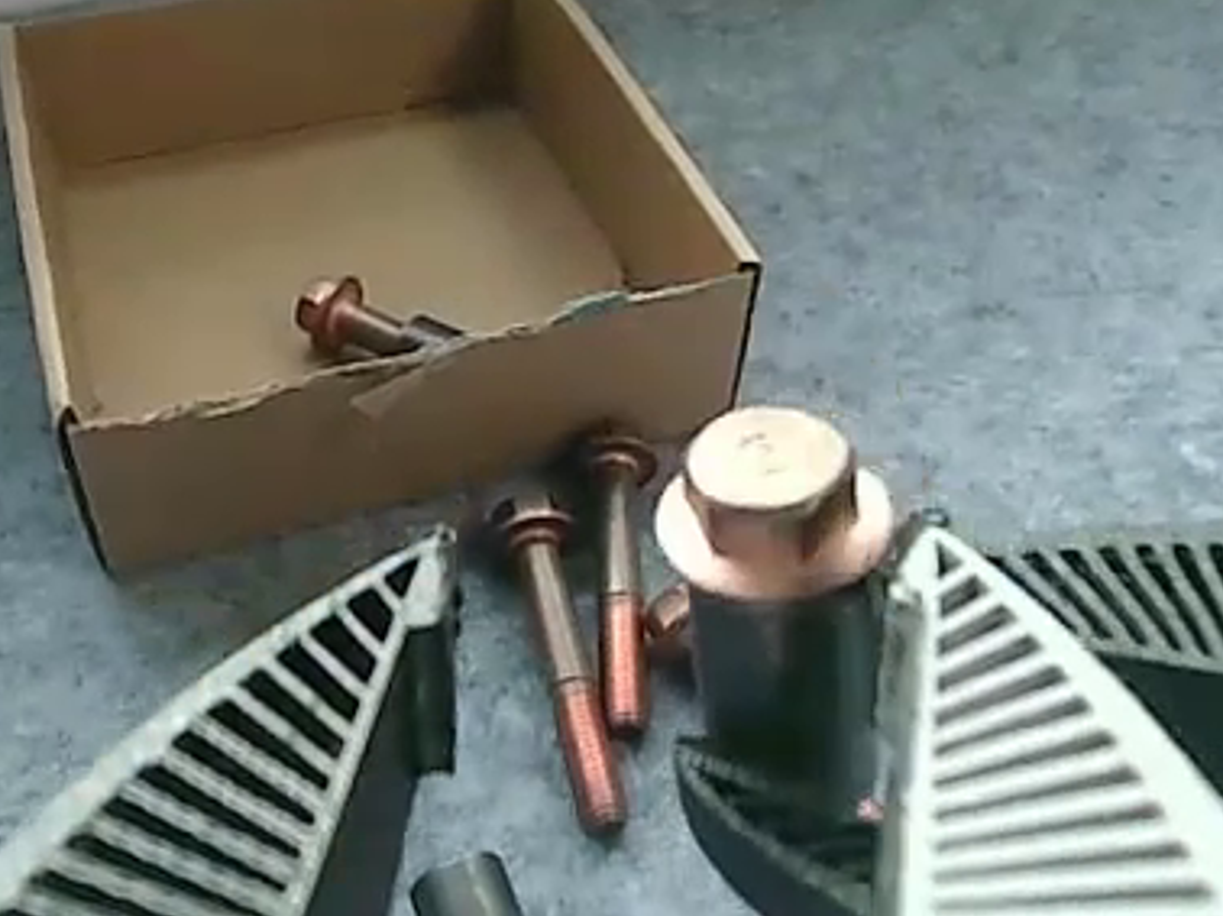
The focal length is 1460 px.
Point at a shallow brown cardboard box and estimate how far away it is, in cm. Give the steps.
Pixel: (412, 415)
Edges: (33, 303), (709, 191)
Apparent span = √((709 - 33)² + (303 - 191)²) = 685 px
True span ≈ 15.2 cm
Depth = focal length · true span / apparent span = 1460 · 15.2 / 685 = 32.4 cm
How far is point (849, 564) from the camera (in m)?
0.133
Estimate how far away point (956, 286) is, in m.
0.396
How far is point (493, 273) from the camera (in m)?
0.393
